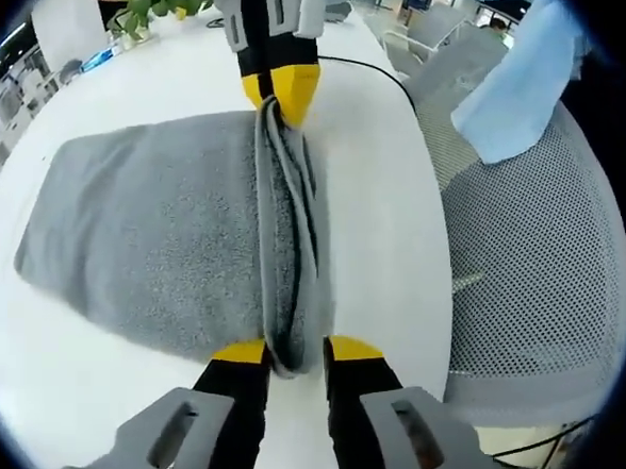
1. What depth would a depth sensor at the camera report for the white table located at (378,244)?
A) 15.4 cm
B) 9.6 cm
A
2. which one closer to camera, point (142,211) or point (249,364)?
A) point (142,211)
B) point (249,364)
B
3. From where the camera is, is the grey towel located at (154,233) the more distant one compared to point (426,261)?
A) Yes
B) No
B
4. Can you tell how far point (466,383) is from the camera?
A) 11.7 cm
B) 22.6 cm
A
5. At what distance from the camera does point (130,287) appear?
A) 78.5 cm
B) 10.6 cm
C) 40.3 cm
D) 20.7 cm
B
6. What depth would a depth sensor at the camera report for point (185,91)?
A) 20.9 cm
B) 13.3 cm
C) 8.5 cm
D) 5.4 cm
A
